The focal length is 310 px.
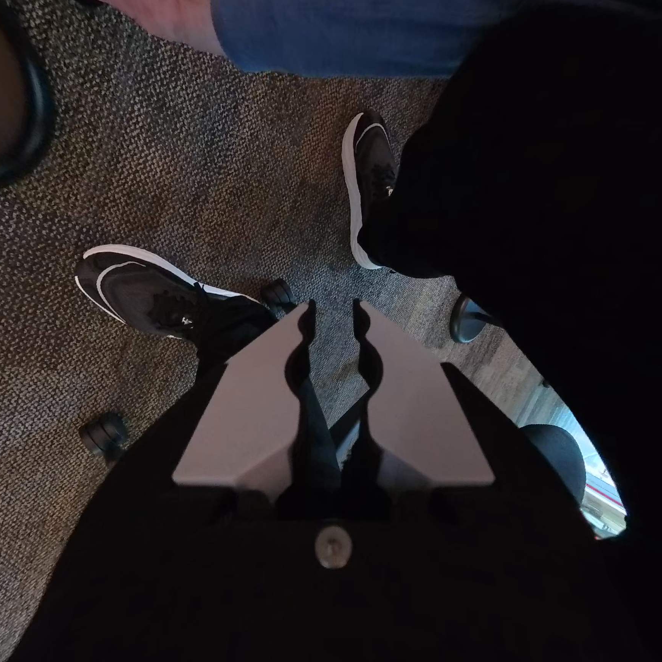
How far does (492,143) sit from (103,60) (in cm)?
49.7

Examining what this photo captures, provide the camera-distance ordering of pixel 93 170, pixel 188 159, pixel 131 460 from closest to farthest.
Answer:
1. pixel 131 460
2. pixel 93 170
3. pixel 188 159

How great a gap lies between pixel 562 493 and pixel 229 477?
6.7 centimetres

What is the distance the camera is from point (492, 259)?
221mm

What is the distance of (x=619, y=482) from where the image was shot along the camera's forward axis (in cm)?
13.6

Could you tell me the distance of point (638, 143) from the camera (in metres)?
0.15

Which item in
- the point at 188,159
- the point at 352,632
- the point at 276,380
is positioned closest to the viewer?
the point at 352,632

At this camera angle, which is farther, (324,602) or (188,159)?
(188,159)

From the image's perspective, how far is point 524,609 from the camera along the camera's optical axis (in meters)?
0.04

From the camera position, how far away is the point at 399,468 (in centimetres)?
6.6

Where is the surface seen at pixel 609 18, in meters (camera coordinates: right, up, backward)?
(0.149, 0.167, -0.163)

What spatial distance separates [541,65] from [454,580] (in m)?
0.25

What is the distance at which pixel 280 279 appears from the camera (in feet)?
2.04

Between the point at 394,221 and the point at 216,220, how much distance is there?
308 millimetres

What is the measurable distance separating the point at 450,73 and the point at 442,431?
305mm

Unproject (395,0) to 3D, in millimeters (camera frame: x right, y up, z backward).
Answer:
(50, 255, -239)

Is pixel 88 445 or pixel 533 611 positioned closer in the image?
pixel 533 611

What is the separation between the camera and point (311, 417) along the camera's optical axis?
0.36 meters

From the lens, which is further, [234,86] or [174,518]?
[234,86]

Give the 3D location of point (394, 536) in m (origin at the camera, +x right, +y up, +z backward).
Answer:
(0.010, -0.034, -0.050)

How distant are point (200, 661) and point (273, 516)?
0.065ft

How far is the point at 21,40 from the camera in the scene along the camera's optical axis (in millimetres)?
346

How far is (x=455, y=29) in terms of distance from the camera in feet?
0.72
